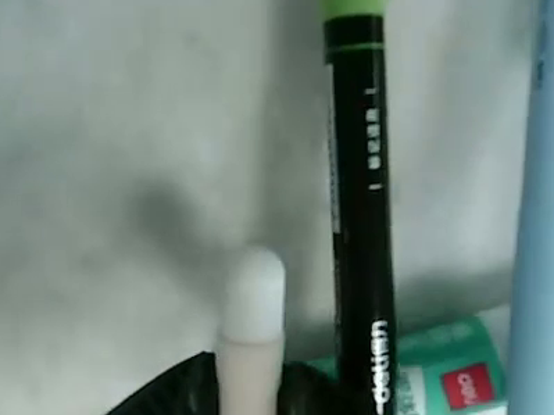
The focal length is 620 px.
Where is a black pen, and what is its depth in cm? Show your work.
Pixel: (361, 210)
Edge pixels: (331, 191), (388, 189)
Size in pixels = √((388 − 331)² + (191 − 189)²) = 57 px
Real size ≈ 1.1 cm
Depth = focal length × real size ÷ size in pixels = 620 × 1.1 ÷ 57 = 12.0 cm
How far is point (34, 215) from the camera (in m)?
0.131
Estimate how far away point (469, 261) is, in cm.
13.6
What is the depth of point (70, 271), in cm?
13.6
